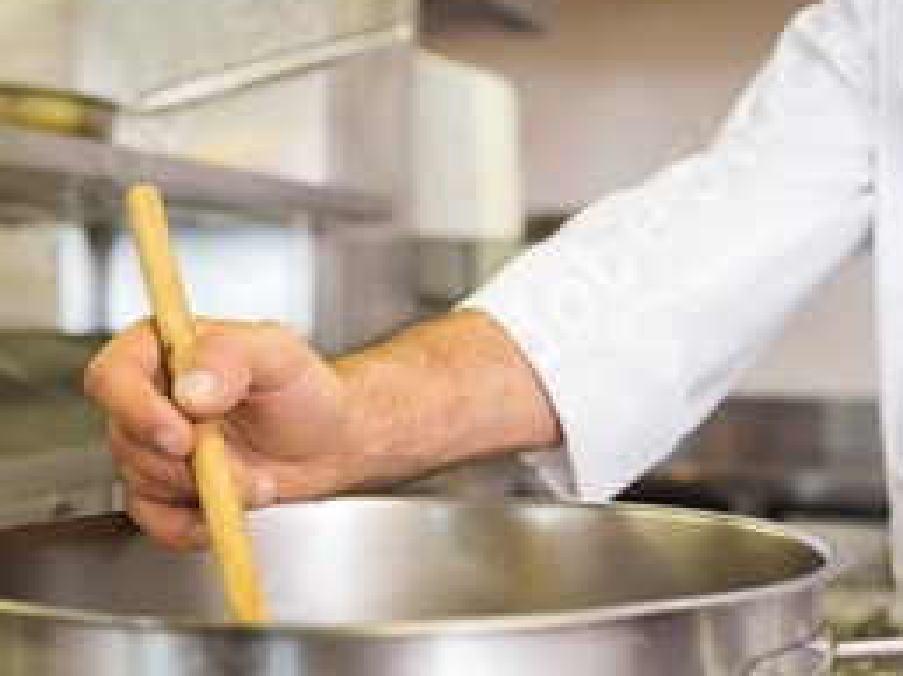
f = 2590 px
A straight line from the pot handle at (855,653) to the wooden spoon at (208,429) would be 12.6 inches long.
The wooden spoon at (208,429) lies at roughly 47.0 inches from the camera.
